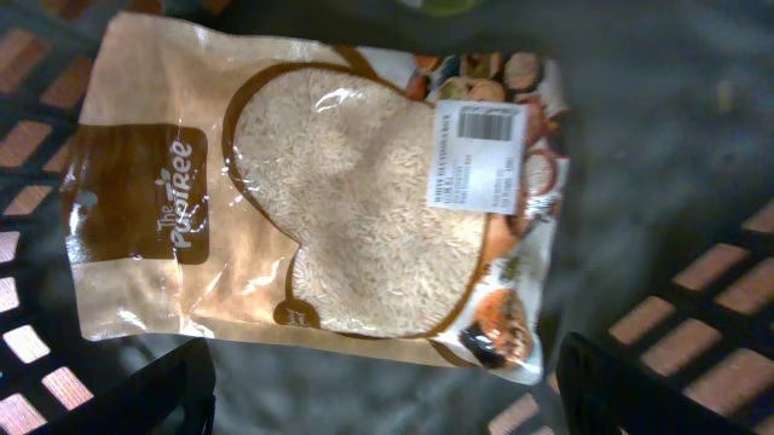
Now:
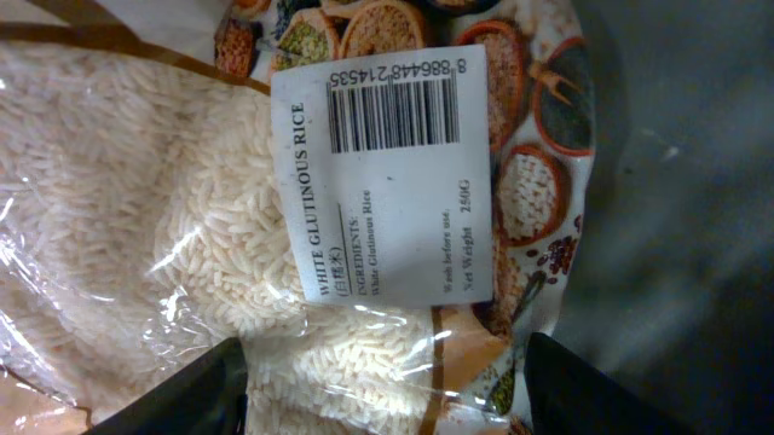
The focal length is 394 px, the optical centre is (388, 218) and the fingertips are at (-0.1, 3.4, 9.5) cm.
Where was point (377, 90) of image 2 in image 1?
[481, 115]
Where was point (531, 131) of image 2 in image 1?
[542, 144]
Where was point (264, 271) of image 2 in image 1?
[415, 184]
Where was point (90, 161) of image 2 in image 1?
[343, 129]
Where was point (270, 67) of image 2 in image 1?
[435, 97]
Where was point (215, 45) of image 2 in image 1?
[408, 82]
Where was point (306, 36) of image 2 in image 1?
[454, 88]
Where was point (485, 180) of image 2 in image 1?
[519, 159]
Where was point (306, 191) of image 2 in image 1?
[442, 151]
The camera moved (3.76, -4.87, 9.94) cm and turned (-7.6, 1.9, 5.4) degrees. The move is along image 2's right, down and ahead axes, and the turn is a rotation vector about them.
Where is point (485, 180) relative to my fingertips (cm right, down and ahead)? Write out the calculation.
In image 1: (519, 159)
Lens distortion: small
Corrected for the turn = (519, 159) rotated by (7.6, -1.9, -5.4) degrees = (500, 93)
Disparity in y = 93 - 180 = -87 px
Pixels from centre = 93 - 218 = -125 px
Depth = (focal length * move down - pixels from centre * move ahead) / disparity = (394 * (-4.87) - (-125) * 9.94) / (-87) = (-1918.78 - (-1242.5)) / (-87) = -676.28 / (-87) = 7.8 cm
Right of the camera = (x - centre x) * depth / focal length = (485 - 388) * 7.8 / 394 = 1.9 cm
Down from the camera = (y - centre y) * depth / focal length = (180 - 218) * 7.8 / 394 = -0.8 cm
From the fingertips = (right, down, depth) - fingertips = (1.9, -0.8, 7.8) - (-0.1, 3.4, 9.5) = (2.0, -4.2, -1.7) cm
If I closed now, would that point be between the fingertips? no
